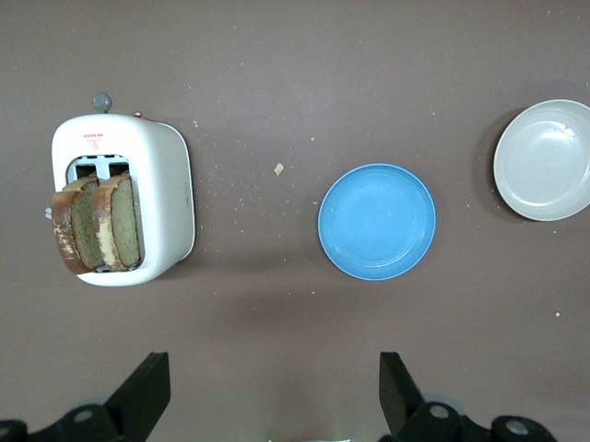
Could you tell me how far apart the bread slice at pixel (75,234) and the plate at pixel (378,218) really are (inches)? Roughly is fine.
18
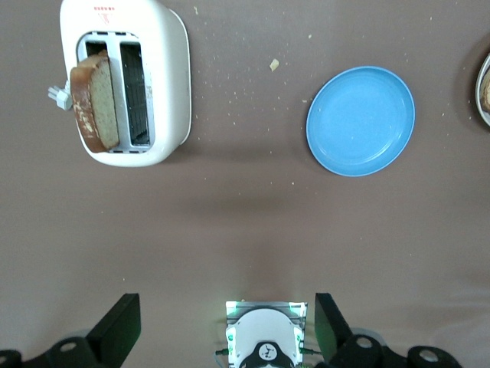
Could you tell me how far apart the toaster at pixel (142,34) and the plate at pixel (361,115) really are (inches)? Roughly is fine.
16
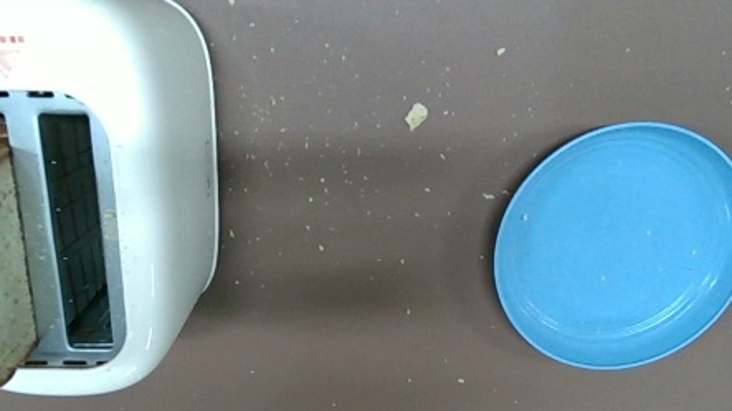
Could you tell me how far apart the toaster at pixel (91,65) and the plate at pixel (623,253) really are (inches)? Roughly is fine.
16
